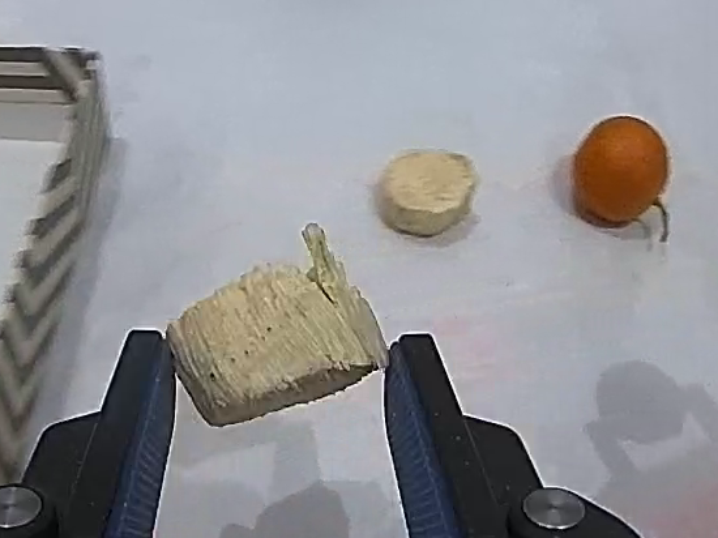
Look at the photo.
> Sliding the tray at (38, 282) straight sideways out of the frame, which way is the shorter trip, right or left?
left
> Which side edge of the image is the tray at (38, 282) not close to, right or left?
right
